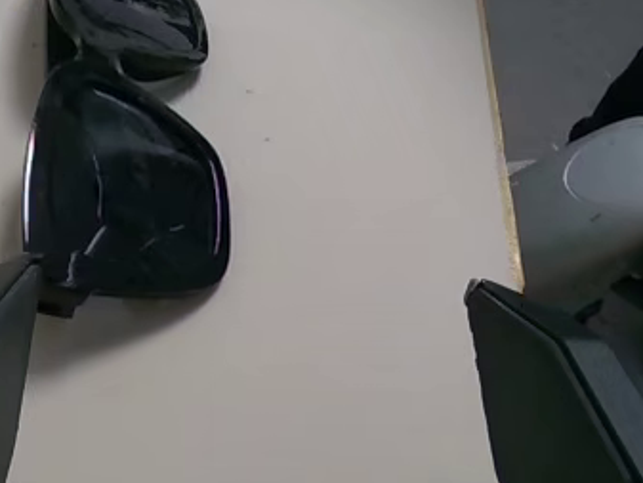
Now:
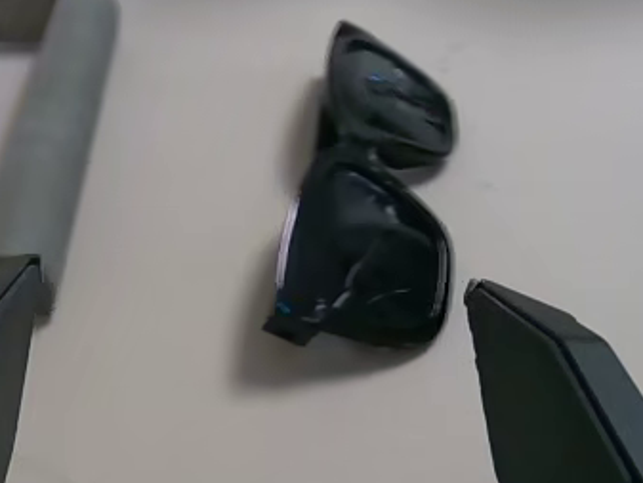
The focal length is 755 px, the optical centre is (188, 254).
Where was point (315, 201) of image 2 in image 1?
[57, 131]
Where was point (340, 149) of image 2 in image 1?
[78, 65]
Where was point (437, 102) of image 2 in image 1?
[180, 1]
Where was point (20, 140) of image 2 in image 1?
out of view
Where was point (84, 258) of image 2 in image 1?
out of view
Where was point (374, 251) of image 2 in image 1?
[136, 183]
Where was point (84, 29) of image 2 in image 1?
out of view
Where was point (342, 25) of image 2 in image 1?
out of view
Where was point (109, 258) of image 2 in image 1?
out of view
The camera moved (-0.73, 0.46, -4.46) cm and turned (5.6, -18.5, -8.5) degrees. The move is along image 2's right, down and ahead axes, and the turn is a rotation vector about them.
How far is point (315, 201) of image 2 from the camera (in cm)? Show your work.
Same point in image 1: (57, 131)
Lens distortion: small
With the camera's turn undone = (57, 131) rotated by (-5.6, 18.5, 8.5) degrees = (316, 207)
Shift in y = 207 - 201 = 6 px, too small to triangulate
Depth by eye: about 23.5 cm
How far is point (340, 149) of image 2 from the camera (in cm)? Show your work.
Same point in image 1: (78, 65)
Lens distortion: small
With the camera's turn undone = (78, 65) rotated by (-5.6, 18.5, 8.5) degrees = (347, 145)
Shift in x = 347 - 340 = 7 px, too small to triangulate
Depth by eye: about 24.9 cm
